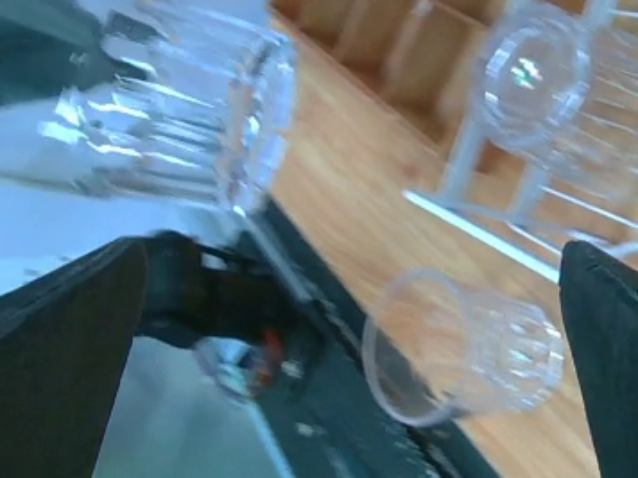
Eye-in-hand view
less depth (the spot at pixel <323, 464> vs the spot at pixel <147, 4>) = spot at pixel <147, 4>
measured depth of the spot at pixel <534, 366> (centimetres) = 42.1
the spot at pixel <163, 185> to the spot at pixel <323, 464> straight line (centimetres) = 40.1
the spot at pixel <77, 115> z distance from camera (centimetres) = 21.8
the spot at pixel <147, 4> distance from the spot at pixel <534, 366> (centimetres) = 30.9
